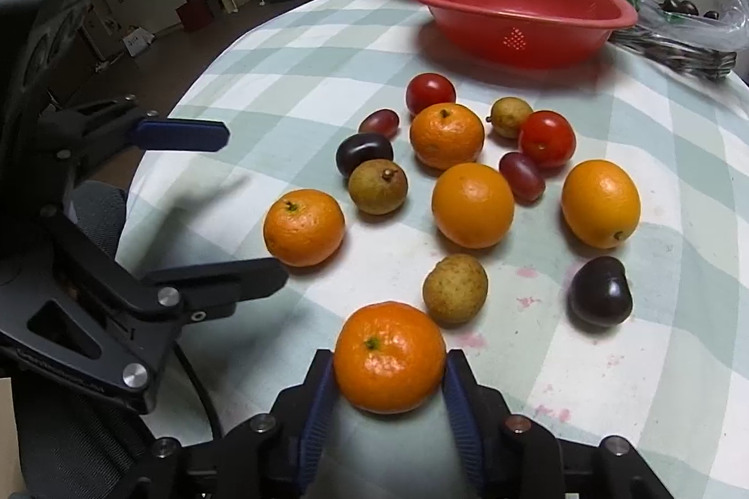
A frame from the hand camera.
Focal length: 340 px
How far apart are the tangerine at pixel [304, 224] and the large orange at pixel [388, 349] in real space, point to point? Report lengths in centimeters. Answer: Around 7 cm, point to point.
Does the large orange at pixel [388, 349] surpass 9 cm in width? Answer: no
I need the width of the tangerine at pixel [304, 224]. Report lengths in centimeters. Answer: I'd say 4 cm.
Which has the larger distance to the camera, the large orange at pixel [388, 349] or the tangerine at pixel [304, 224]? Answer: It would be the tangerine.
